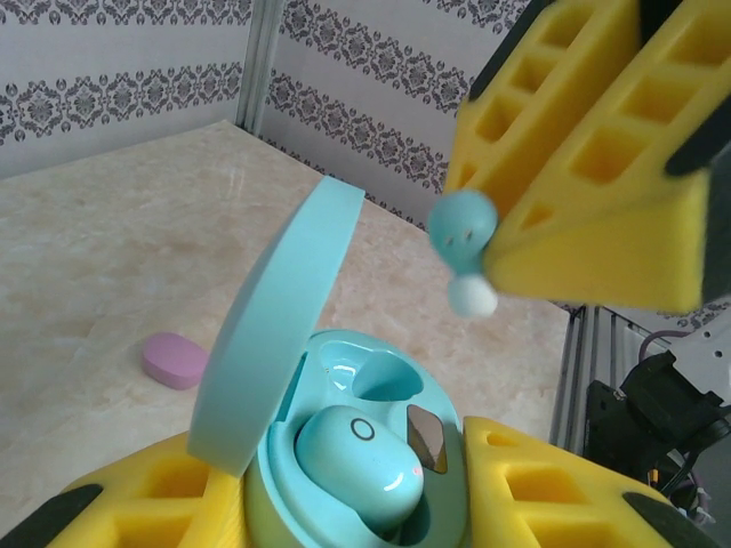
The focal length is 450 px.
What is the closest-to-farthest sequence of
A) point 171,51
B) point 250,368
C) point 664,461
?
point 250,368 → point 664,461 → point 171,51

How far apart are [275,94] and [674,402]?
31.53 inches

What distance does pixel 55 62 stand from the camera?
0.541m

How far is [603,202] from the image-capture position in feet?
0.247

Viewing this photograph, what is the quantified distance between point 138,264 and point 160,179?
19.1cm

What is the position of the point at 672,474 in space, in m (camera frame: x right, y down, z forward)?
(0.346, 0.217, 0.489)

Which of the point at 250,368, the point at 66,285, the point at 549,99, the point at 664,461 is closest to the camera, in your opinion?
the point at 250,368

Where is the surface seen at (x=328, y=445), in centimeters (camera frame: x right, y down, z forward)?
(-0.4, 2.5, 6.8)

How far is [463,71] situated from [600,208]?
71.1cm

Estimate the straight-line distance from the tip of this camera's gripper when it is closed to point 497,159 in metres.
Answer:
0.067

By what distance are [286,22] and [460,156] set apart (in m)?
0.827

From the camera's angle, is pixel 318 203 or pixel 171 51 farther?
pixel 171 51

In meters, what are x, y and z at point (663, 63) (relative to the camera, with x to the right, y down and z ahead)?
(0.053, -0.037, 0.077)

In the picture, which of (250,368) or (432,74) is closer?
(250,368)

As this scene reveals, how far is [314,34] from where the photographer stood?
78.5cm

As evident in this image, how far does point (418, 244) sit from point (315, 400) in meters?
0.662

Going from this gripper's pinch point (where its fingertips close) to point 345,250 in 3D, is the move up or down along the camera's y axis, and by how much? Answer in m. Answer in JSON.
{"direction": "up", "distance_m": 0.038}

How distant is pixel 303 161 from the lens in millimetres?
910

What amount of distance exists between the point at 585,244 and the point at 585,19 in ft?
0.182

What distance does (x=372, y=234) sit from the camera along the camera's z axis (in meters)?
0.710

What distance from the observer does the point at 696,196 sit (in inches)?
2.64

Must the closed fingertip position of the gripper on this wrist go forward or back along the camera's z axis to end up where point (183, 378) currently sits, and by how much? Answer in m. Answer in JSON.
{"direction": "forward", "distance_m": 0.300}

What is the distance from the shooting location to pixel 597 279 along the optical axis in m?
0.085

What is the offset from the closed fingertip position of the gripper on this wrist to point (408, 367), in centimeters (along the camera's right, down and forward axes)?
(1.1, -1.3, 1.1)

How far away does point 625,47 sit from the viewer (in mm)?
97

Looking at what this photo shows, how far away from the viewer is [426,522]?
70mm

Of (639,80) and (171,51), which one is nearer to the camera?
(639,80)
